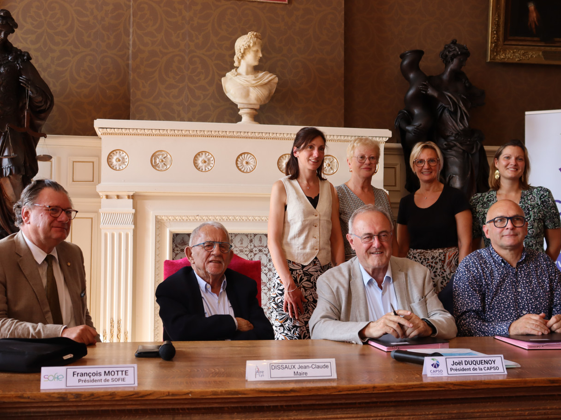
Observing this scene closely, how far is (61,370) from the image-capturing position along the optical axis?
44.8 inches

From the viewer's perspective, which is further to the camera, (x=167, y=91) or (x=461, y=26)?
(x=461, y=26)

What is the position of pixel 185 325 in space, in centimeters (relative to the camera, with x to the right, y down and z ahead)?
(-34, 42, 194)

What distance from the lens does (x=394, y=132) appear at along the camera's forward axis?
478 cm

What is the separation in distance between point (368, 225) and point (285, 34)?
291cm

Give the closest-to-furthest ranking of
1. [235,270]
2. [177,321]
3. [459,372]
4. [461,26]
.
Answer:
[459,372] → [177,321] → [235,270] → [461,26]

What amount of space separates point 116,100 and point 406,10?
2704 millimetres

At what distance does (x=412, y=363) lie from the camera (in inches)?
54.2

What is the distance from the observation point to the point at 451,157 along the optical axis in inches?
172

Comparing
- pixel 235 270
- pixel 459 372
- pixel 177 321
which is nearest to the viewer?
pixel 459 372

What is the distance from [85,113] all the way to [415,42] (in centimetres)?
296

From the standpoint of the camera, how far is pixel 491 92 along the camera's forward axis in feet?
16.4

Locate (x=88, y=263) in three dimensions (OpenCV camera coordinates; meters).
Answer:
(-1.50, 0.42, 4.15)

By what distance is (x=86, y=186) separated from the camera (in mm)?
4255

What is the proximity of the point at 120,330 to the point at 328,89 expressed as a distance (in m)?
2.50

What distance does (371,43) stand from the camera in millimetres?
4835

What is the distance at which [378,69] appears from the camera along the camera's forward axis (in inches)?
191

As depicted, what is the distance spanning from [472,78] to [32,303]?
439 centimetres

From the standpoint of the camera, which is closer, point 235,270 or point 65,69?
point 235,270

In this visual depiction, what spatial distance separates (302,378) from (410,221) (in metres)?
1.70

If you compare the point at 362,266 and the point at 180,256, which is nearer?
the point at 362,266

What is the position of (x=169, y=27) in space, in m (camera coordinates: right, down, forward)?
(-0.87, -1.43, 4.18)

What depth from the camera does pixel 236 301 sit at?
2.15 m
